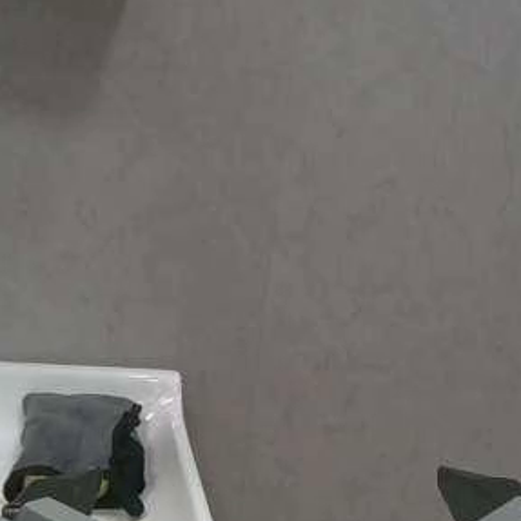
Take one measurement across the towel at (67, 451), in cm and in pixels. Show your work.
Actual size ≈ 10.1 cm
Edge pixels: (20, 448), (143, 457)
Size in the image = √((143 − 20)² + (457 − 448)²) = 123 px
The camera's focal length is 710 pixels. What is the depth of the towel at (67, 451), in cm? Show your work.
Distance = focal length × actual size / size in the image = 710 × 10.1 / 123 = 58.3 cm
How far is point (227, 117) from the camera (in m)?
0.697
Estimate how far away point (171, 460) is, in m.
0.603
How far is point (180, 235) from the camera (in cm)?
71.6
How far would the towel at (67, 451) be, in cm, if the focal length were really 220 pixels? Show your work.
Distance = focal length × actual size / size in the image = 220 × 10.1 / 123 = 18.1 cm
